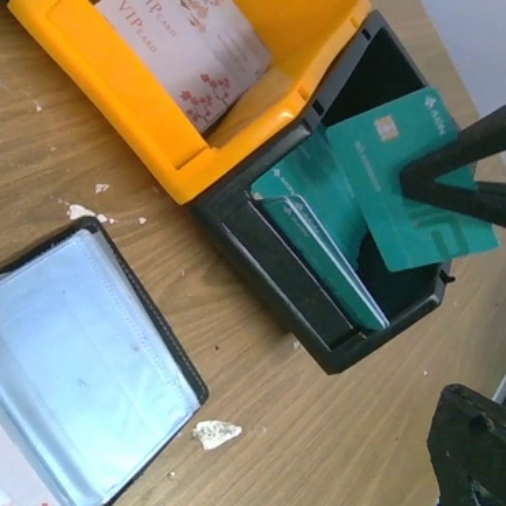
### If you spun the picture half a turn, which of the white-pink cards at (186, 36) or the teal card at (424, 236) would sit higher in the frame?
the teal card

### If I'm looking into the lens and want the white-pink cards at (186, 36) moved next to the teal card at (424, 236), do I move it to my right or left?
left

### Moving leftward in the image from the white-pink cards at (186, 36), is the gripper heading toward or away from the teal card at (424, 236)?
away from

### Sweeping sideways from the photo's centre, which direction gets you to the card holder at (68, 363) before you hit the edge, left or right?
left

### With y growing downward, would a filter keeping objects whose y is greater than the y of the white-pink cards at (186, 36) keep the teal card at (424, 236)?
yes

